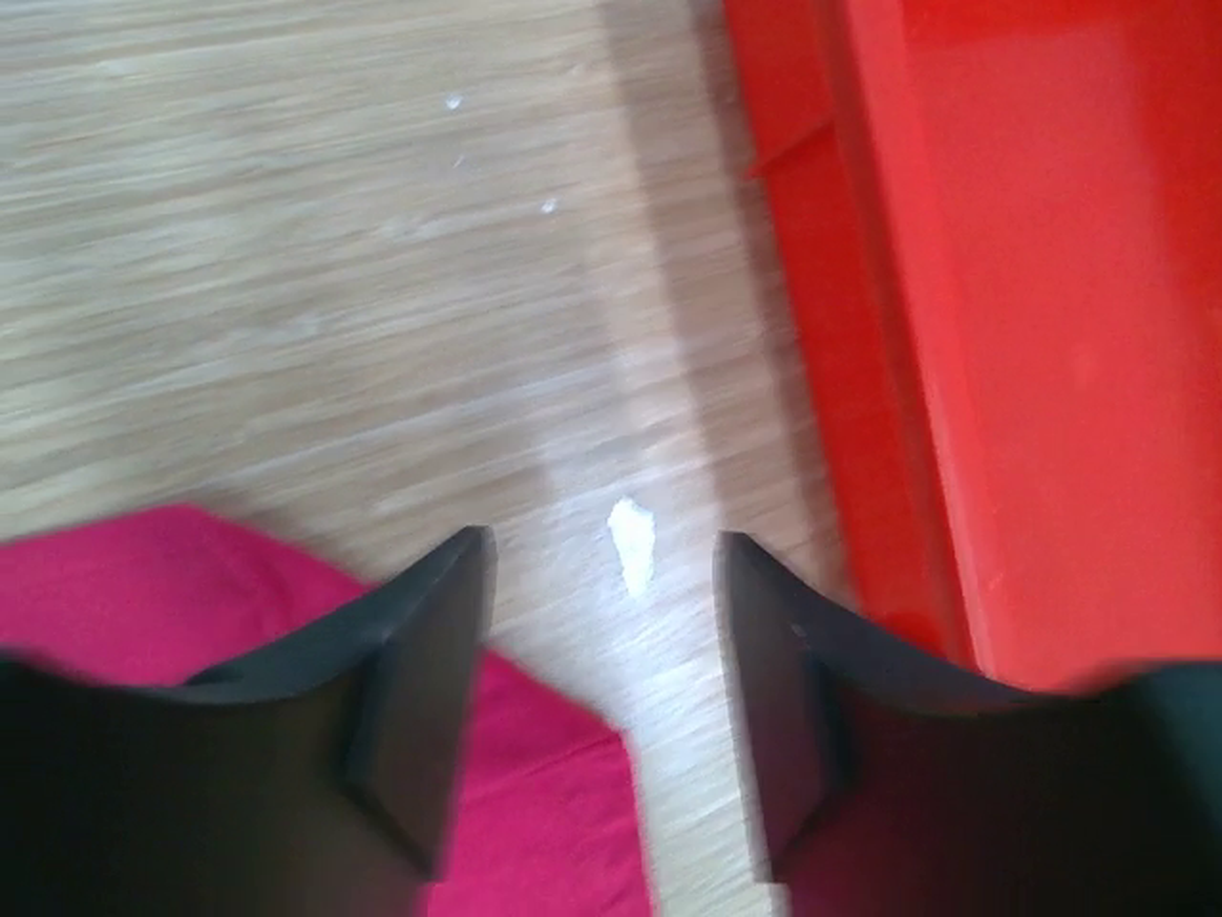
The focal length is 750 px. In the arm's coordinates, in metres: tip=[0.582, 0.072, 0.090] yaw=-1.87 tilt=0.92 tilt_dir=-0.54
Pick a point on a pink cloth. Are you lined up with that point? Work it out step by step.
Pink cloth: at (149, 597)
Where the gripper would land if lowered vertically: (533, 522)
Gap right in the picture: about -0.097 m
Gap up in the picture: about -0.016 m
Picture right, in the arm's axes = (cos(yaw), sin(yaw)) = (cos(-1.87), sin(-1.87)) = (-0.295, -0.956)
Picture up, in the arm's axes = (-sin(yaw), cos(yaw)) = (0.956, -0.295)
Move = gap right * picture right + gap up * picture up = -0.097 * (-0.295, -0.956) + (-0.016) * (0.956, -0.295) = (0.013, 0.097) m
New position = tip + move = (0.582, 0.072) + (0.013, 0.097) = (0.595, 0.169) m
Length of the move = sqrt(0.013^2 + 0.097^2) = 0.098 m
Lined up (within 0.02 m)? 0.098 >= 0.02, so no
